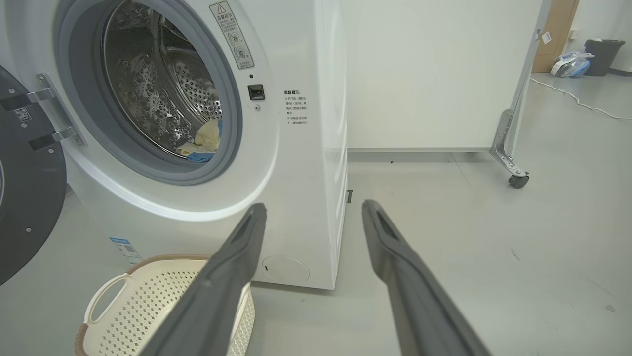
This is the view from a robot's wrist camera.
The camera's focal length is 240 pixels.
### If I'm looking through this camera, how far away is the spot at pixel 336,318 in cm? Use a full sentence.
The distance between the lens and the spot at pixel 336,318 is 53.2 cm.

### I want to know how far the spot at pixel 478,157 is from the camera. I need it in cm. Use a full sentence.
Measured from the camera, the spot at pixel 478,157 is 105.5 cm away.

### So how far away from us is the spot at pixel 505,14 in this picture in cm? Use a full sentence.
Along the camera's viewing axis, the spot at pixel 505,14 is 73.0 cm out.

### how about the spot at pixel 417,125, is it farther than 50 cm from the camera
Yes.

